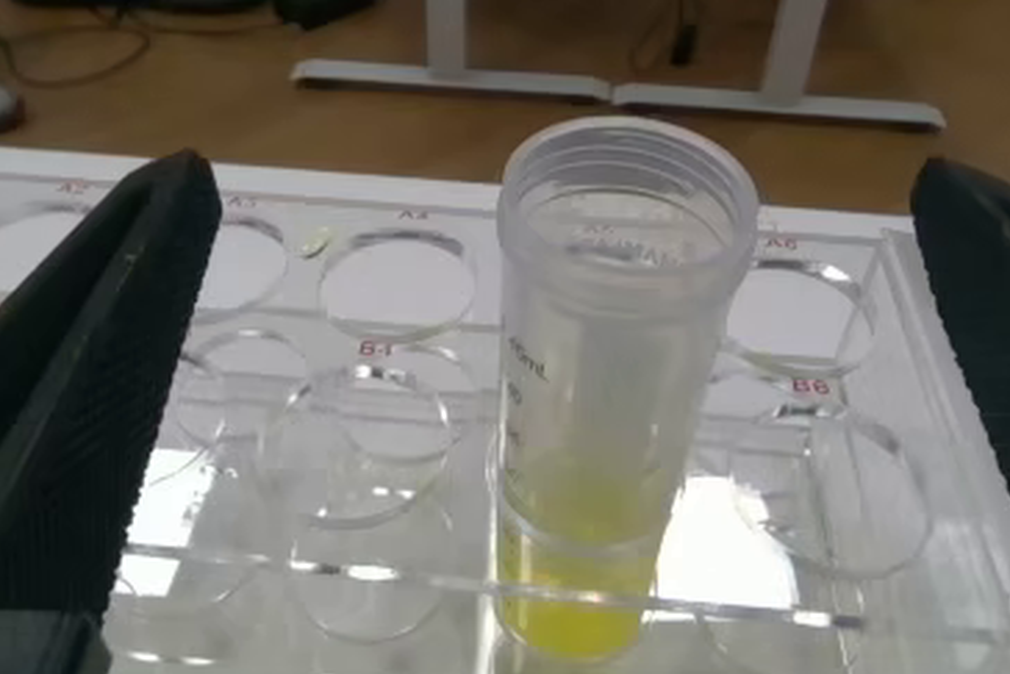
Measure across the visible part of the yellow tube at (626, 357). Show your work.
Real size: about 2.5 cm
Edges: (506, 342), (712, 368)
Size in pixels = sqrt((712 - 506)^2 + (368 - 342)^2) = 208 px
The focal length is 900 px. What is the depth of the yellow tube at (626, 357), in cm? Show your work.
Distance from the camera = focal length * real size / size in pixels = 900 * 2.5 / 208 = 10.8 cm
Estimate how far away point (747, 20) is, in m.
1.91
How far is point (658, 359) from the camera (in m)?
0.10
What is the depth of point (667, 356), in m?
0.10
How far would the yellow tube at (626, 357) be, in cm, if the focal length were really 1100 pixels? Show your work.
Distance from the camera = focal length * real size / size in pixels = 1100 * 2.5 / 208 = 13.2 cm
